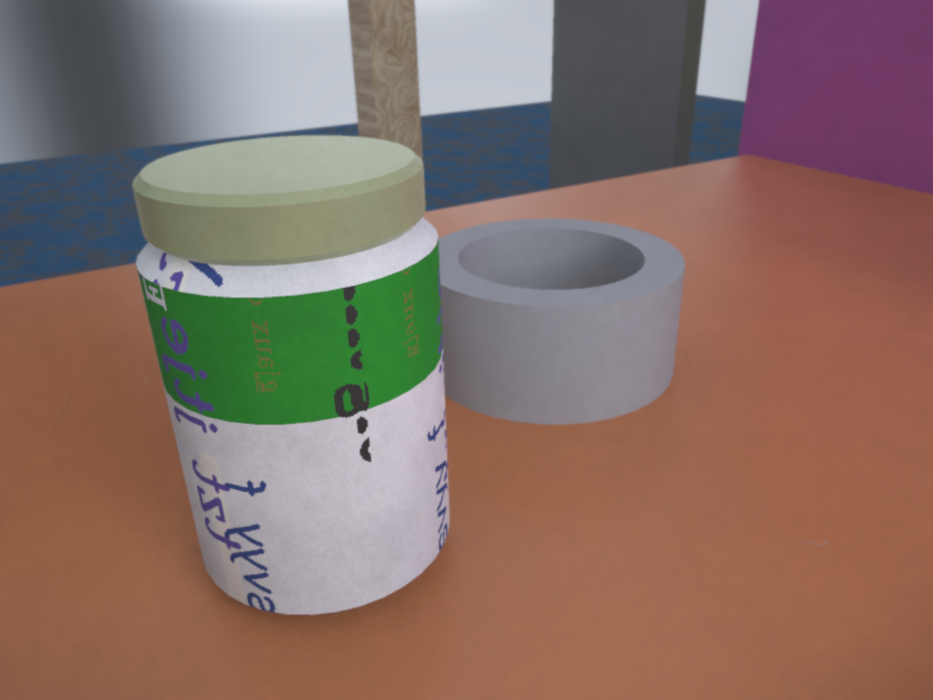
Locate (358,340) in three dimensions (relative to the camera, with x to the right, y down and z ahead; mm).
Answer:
(-24, -2, 164)

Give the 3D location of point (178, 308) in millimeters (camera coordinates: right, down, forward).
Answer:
(-61, -9, 161)

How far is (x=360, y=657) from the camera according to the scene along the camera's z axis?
0.187 meters

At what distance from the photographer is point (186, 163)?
0.176 meters

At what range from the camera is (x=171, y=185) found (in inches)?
6.21

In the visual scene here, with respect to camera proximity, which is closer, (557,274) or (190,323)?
(190,323)

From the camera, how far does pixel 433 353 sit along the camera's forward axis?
18.7cm

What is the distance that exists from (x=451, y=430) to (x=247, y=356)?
131mm

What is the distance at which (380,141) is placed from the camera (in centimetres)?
19.5

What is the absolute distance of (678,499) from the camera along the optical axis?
241 millimetres

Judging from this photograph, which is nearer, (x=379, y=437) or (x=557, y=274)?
(x=379, y=437)

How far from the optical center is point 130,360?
0.340 m

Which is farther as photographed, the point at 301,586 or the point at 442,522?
the point at 442,522

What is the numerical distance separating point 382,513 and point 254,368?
5.1 centimetres

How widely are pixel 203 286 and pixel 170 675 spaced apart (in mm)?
98

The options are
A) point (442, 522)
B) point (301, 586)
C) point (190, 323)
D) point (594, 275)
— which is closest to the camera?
point (190, 323)

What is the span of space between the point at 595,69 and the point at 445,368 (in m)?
2.384

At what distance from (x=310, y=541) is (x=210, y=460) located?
0.101 ft

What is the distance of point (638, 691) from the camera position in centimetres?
17.7

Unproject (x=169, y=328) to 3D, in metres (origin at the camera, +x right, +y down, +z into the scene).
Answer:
(-0.065, -0.005, 0.165)

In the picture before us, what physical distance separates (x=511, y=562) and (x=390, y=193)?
0.372 ft

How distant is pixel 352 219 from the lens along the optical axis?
6.15 inches

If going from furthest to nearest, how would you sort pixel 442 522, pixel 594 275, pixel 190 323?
pixel 594 275 > pixel 442 522 > pixel 190 323
